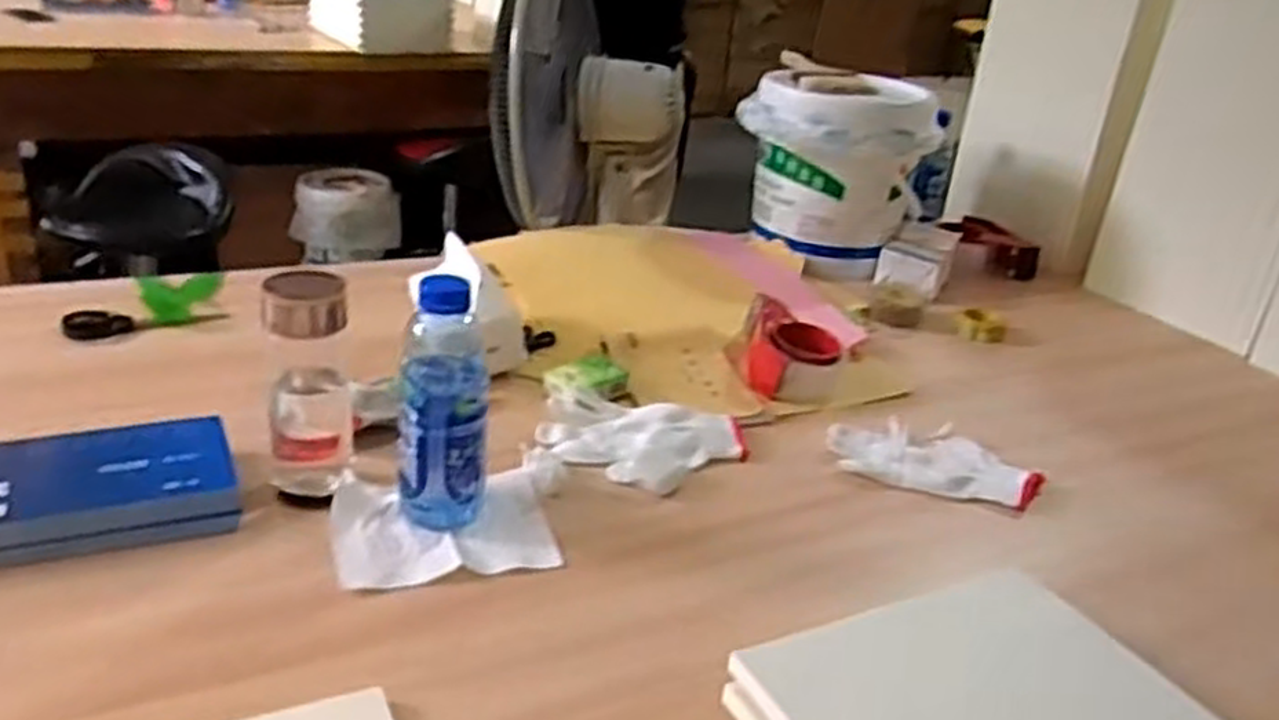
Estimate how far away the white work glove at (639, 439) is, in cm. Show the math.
Opposite edges: (544, 412), (744, 456)
Physical size ≈ 19.6 cm
Apparent size = √((744 − 544)² + (456 − 412)²) = 205 px
Focal length ≈ 1020 px
Depth = focal length × physical size / apparent size = 1020 × 19.6 / 205 = 97.5 cm
